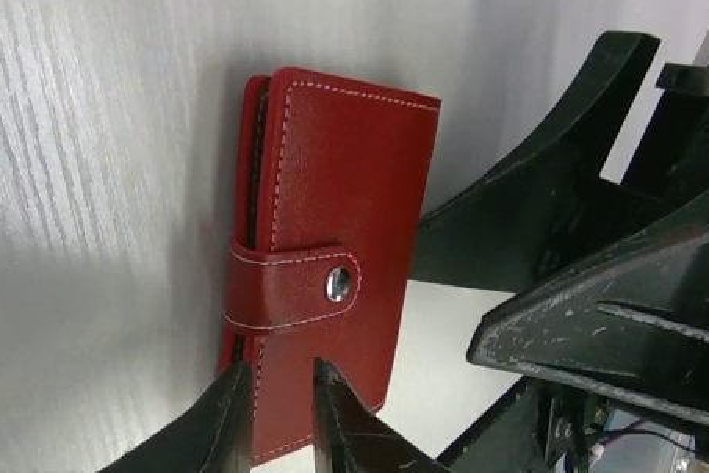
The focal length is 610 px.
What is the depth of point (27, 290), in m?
0.131
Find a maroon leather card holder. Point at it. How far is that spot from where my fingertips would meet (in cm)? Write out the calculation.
Where the fingertips would meet: pixel (281, 377), depth ≈ 14.9 cm
Maroon leather card holder: pixel (334, 149), depth ≈ 15.7 cm
Forward = object depth − fingertip depth = 15.7 − 14.9 = 0.8 cm
Right of the fingertips ≈ 1.4 cm
Down from the fingertips ≈ -5.7 cm
Total distance = √(forward² + right² + down²) = √(0.8² + 1.4² + (-5.7)²) = 5.9 cm
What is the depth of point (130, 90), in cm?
13.5
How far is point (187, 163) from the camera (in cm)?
15.0
